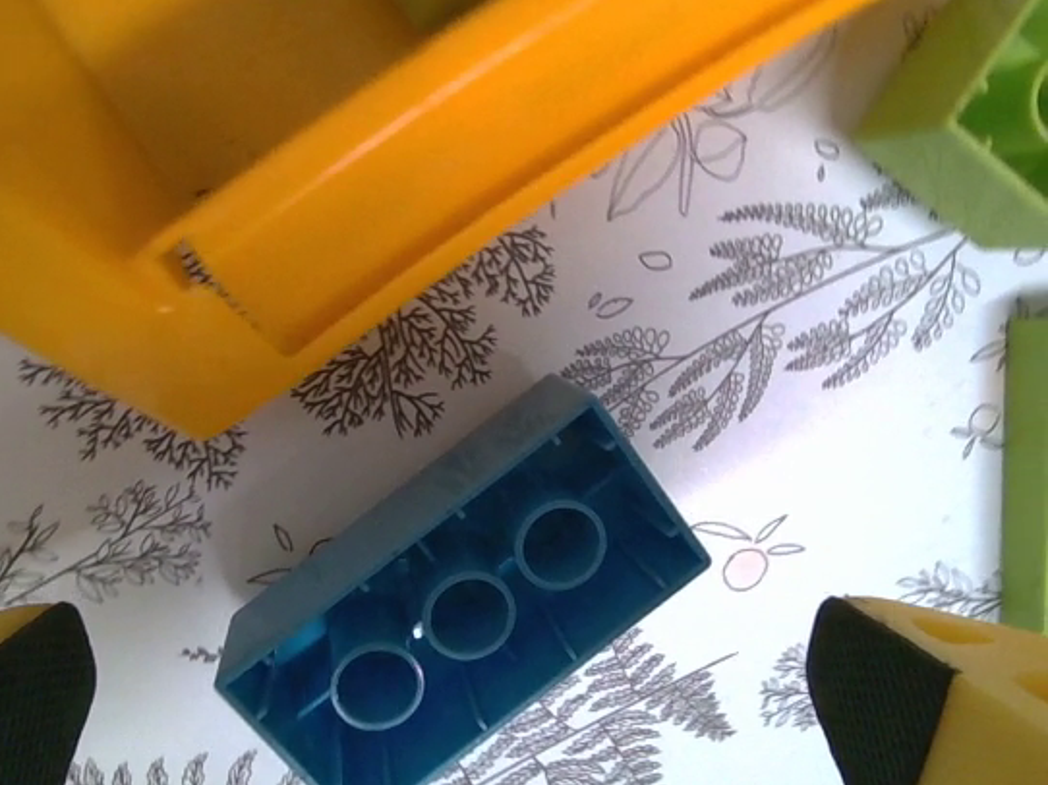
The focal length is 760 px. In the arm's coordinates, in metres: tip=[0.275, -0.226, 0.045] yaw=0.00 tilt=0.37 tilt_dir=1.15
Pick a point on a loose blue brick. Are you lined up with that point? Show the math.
Loose blue brick: at (459, 621)
Where the gripper would land: (436, 598)
Offset right in the image: about 0.004 m
Offset up in the image: about -0.006 m
Image right, in the arm's axes = (cos(yaw), sin(yaw)) = (cos(0.00), sin(0.00)) = (1.000, 0.000)
Image up, in the arm's axes = (-sin(yaw), cos(yaw)) = (0.000, 1.000)
Move = offset right * image right + offset up * image up = 0.004 * (1.000, 0.000) + (-0.006) * (0.000, 1.000) = (0.004, -0.006) m
Target = tip + move = (0.275, -0.226) + (0.004, -0.006) = (0.279, -0.232) m
Distance to move = sqrt(0.004^2 + (-0.006)^2) = 0.007 m
Lined up (within 0.02 m)? 0.007 < 0.02, so yes
